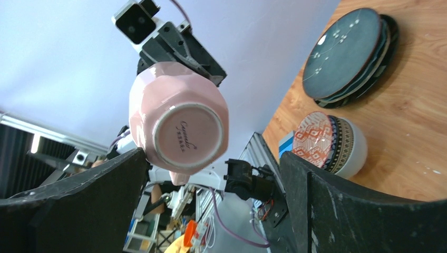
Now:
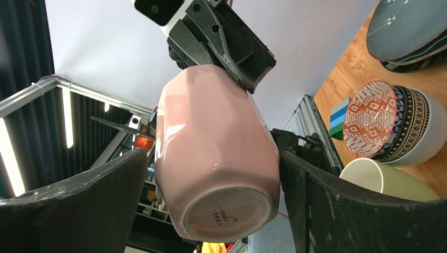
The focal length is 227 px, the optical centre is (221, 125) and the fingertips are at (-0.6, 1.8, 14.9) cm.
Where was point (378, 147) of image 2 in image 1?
[321, 166]
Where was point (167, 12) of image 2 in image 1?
[142, 34]
